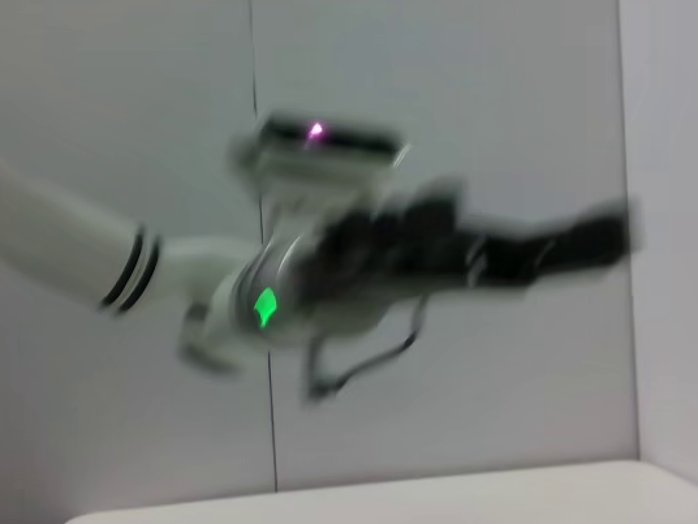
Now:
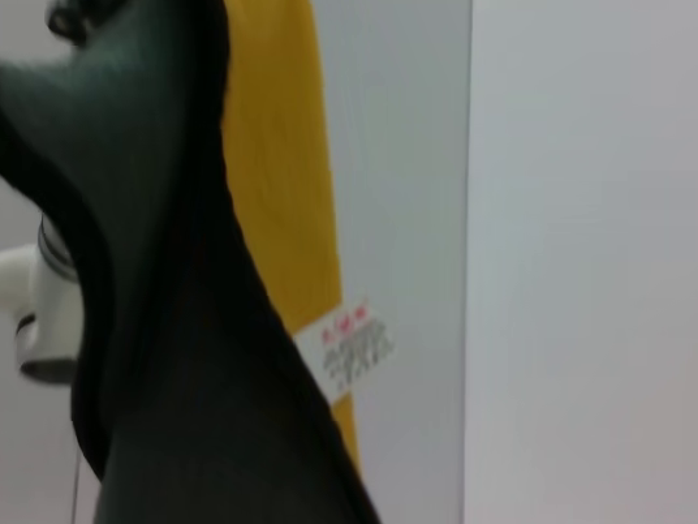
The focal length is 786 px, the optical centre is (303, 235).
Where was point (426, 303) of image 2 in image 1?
[582, 161]
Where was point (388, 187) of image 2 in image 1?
[534, 48]
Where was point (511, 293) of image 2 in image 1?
[673, 141]
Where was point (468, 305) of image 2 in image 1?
[626, 159]
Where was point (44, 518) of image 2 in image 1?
[248, 387]
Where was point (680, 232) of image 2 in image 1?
out of view
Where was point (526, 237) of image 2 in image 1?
[687, 81]
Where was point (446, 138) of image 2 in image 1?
out of view
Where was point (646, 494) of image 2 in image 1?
out of view
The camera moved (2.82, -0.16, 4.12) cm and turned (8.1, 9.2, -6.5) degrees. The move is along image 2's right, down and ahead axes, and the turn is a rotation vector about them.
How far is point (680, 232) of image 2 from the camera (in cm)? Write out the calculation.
Match in image 1: out of view, so can't triangulate
Estimated depth ≈ 65.3 cm
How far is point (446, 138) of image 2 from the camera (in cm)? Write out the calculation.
Match in image 1: out of view, so can't triangulate
Estimated depth ≈ 88.2 cm
